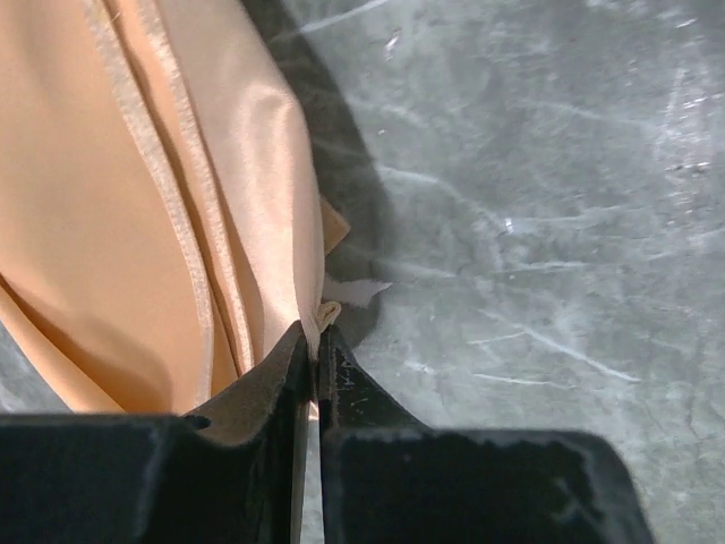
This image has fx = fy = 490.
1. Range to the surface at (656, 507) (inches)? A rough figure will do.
7 inches
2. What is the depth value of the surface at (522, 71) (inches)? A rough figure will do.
5 inches
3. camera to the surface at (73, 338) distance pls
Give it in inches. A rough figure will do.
8 inches
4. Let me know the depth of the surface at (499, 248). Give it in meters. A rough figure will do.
0.15 meters
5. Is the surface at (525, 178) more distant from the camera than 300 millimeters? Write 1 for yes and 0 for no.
0
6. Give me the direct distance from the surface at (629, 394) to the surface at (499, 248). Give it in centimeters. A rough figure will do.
6 centimeters
